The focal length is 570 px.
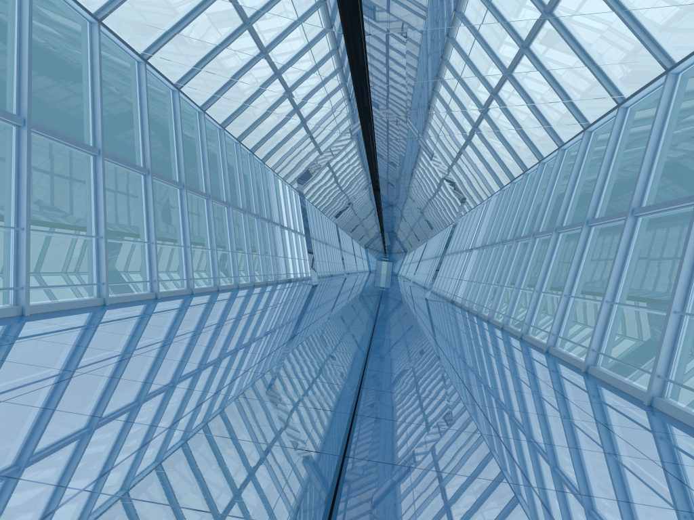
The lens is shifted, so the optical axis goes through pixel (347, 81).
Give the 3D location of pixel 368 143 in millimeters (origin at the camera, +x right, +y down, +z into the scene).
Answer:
(493, 1428, 13242)

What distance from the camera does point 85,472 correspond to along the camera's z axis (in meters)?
2.52

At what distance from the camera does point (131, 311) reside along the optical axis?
8147 mm

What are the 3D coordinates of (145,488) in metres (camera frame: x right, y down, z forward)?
(-0.86, 1.73, 2.43)

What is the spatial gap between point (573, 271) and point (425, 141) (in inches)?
157

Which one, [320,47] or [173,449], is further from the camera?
[320,47]

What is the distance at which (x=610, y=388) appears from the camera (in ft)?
21.9

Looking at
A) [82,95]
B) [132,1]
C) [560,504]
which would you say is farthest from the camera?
[82,95]

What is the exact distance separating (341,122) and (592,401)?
6.65 metres

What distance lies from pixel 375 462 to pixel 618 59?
6.77 metres

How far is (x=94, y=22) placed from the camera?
9.93 meters

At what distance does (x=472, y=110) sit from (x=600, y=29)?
366 cm

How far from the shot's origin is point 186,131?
3385 centimetres

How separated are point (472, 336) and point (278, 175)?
15.9 meters

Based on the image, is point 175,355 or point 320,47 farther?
point 320,47

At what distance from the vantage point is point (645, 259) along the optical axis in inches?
1049

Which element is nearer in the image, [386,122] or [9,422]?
[9,422]

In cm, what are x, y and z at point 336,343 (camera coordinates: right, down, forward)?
(-14, 343, 749)

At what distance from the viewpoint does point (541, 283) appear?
11863 mm

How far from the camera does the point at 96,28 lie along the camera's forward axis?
9903 mm

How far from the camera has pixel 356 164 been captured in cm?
1580

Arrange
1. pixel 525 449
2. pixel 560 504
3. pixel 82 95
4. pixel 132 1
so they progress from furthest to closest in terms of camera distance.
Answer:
1. pixel 82 95
2. pixel 132 1
3. pixel 525 449
4. pixel 560 504

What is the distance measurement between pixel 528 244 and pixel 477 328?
257 centimetres
